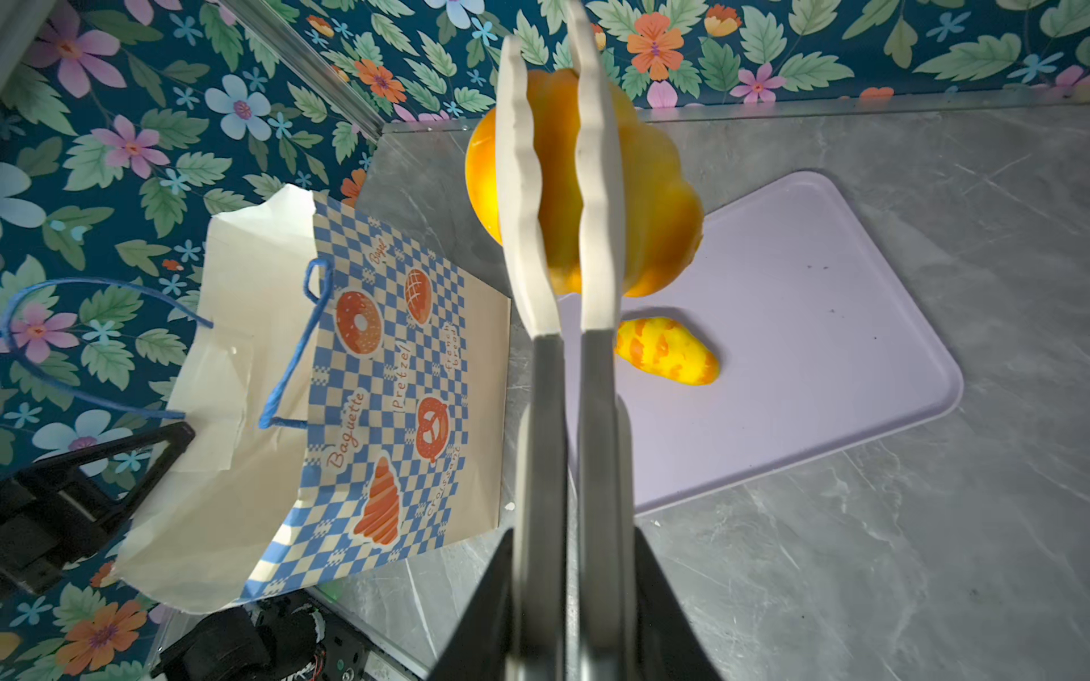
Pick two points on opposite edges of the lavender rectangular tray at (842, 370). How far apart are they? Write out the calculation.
True size ≈ 27.4 cm
Edges: (722, 207), (804, 460)
Size in pixels = √((804 − 722)² + (460 − 207)²) = 266 px
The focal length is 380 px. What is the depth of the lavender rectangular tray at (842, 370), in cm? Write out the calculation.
Depth = focal length × true size ÷ size in pixels = 380 × 27.4 ÷ 266 = 39.1 cm
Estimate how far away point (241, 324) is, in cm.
35.4
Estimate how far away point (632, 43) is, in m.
0.482
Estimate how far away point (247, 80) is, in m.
0.613
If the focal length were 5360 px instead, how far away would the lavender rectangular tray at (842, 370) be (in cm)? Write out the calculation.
Depth = focal length × true size ÷ size in pixels = 5360 × 27.4 ÷ 266 = 552.1 cm
